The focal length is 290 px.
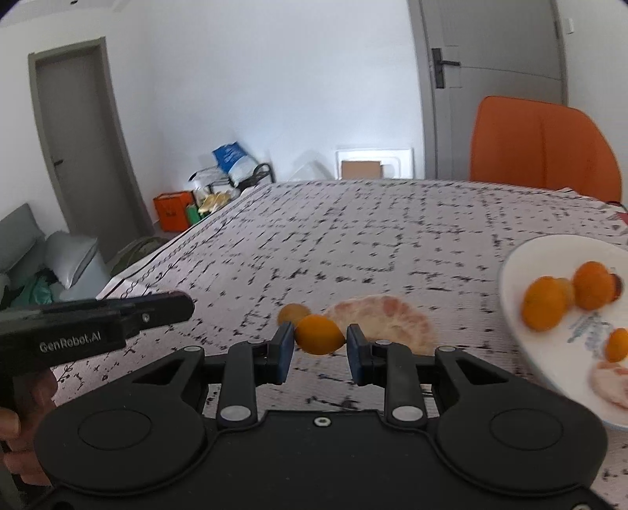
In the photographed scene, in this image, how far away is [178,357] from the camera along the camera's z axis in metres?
0.078

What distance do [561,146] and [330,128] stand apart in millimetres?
1364

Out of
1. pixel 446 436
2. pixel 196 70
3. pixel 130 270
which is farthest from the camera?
pixel 196 70

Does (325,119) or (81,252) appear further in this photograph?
(325,119)

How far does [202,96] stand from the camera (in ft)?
5.827

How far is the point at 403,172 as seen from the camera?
1.614 m

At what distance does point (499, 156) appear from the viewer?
560mm

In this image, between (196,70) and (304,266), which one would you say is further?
(196,70)

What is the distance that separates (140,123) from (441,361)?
280.3cm

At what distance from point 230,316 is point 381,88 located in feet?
5.222

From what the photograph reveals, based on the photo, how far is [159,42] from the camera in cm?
157.4

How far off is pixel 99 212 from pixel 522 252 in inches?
110.02

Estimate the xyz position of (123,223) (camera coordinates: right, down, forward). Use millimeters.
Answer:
(-1842, -323, 2248)

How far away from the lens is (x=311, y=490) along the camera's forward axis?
1.44 inches

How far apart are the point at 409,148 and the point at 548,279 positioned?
5.122 feet

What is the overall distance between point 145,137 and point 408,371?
2.757 m

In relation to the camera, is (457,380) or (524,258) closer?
(457,380)

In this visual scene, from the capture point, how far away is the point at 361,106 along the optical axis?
1.516m

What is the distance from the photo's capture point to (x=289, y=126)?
1.734m

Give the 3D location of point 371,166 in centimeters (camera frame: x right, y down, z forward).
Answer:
(28.2, -53.9, 164.3)

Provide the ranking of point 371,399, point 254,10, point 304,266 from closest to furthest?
point 371,399 → point 304,266 → point 254,10

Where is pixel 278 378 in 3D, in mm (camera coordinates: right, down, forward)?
(-15, 40, 91)

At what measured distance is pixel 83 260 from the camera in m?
1.118
